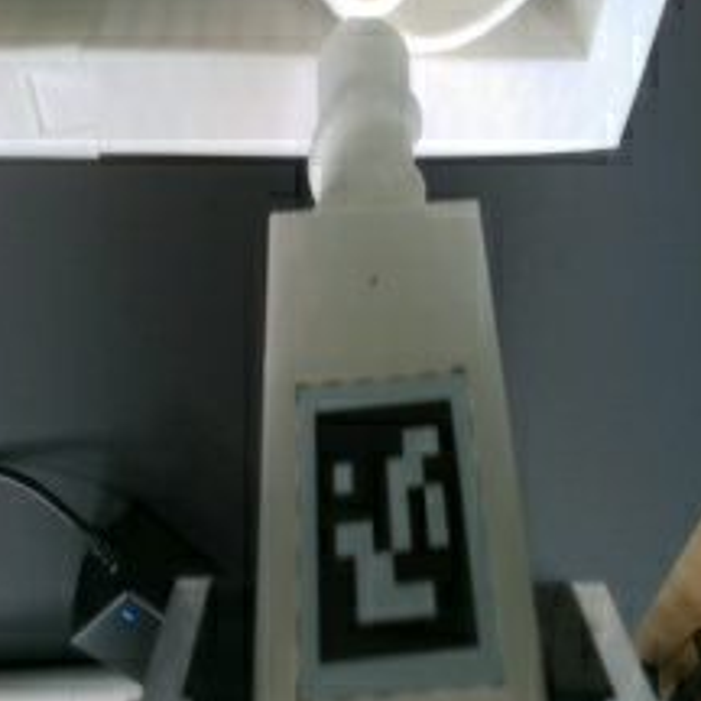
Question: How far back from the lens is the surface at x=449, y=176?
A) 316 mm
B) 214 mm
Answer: B) 214 mm

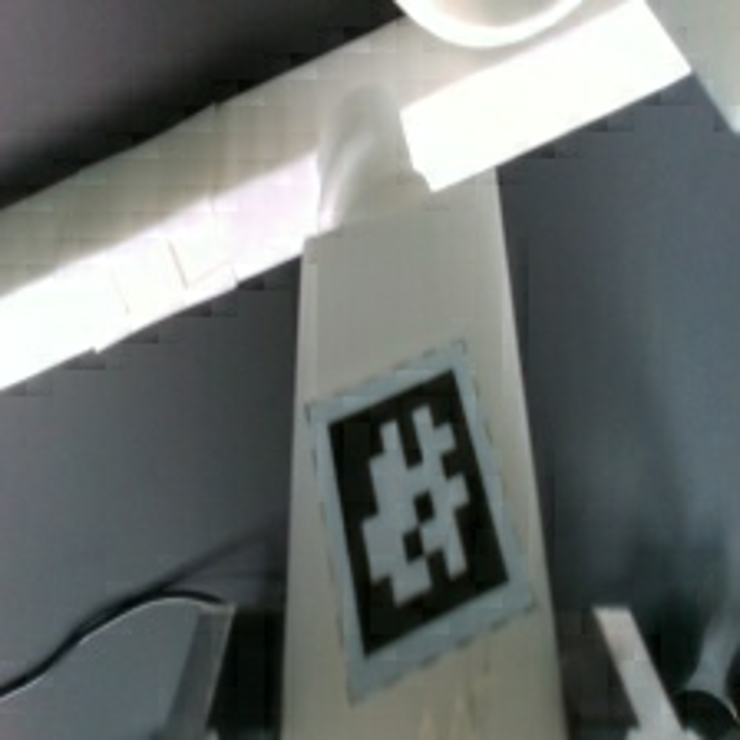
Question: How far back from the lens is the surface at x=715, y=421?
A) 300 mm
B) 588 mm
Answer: A) 300 mm

